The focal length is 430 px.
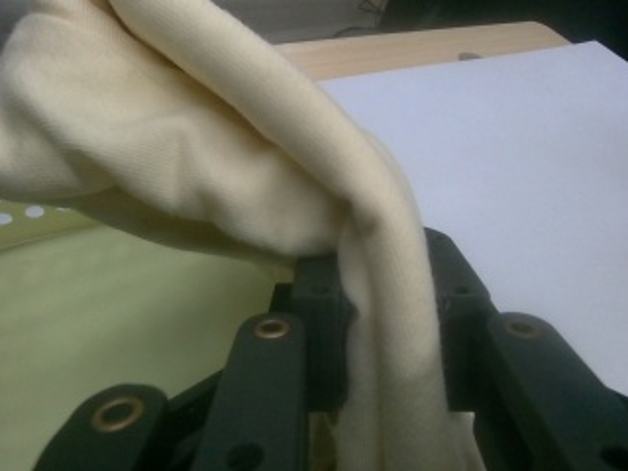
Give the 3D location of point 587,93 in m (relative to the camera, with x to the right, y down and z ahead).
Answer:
(0.349, -0.181, 0.524)

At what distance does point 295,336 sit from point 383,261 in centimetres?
2.2

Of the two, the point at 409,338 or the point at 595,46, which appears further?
the point at 595,46

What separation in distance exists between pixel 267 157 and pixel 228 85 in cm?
1.6

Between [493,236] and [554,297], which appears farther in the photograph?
[493,236]

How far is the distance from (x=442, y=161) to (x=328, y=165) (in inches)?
12.67

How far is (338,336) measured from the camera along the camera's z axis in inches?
3.15

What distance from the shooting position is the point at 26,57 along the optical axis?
82 mm

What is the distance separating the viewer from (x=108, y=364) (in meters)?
0.219

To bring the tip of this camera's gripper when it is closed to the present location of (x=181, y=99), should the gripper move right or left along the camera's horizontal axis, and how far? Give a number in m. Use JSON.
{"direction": "left", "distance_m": 0.041}

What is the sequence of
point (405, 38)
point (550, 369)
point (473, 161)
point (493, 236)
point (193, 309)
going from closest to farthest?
1. point (550, 369)
2. point (193, 309)
3. point (493, 236)
4. point (473, 161)
5. point (405, 38)

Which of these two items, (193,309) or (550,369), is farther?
(193,309)

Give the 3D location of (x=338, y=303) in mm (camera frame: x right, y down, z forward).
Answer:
(5, 13, 80)

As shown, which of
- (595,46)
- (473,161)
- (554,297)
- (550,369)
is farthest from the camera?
(595,46)

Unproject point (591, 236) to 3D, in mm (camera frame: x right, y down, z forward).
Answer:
(239, 1, 355)

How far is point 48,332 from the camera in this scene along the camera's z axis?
0.223 meters

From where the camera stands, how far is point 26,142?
0.083 meters

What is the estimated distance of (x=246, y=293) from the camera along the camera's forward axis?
0.847ft

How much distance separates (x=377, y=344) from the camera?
0.264 feet

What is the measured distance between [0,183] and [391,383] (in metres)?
0.083

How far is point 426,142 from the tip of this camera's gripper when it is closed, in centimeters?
30.7

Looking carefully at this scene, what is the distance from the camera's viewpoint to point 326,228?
0.090 metres

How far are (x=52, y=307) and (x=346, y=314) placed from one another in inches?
8.19

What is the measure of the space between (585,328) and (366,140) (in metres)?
0.290

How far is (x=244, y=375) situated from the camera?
62 mm

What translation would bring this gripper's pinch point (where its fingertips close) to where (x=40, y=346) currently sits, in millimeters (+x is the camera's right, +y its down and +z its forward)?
(-151, 48, 105)

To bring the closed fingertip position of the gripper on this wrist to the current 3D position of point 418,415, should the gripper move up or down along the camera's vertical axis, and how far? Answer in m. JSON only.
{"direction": "down", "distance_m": 0.025}
